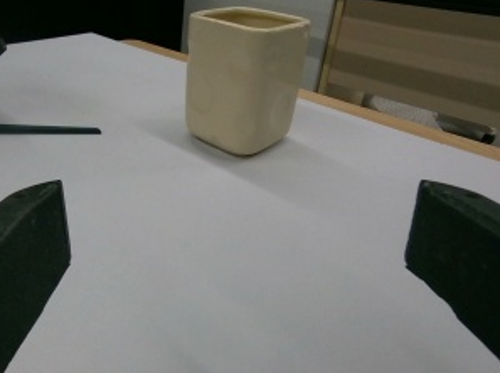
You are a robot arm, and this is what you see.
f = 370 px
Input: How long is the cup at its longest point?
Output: about 5.3 inches
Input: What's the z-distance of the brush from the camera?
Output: about 13.0 inches
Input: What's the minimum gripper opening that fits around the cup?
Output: about 3.8 inches
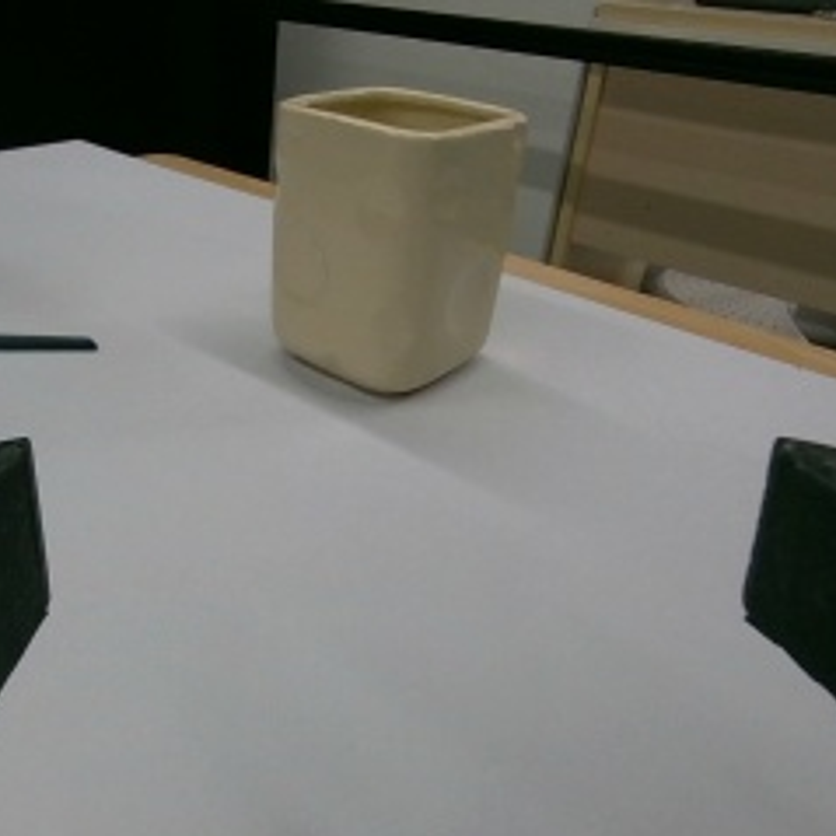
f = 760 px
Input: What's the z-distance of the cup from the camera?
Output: about 10.8 inches
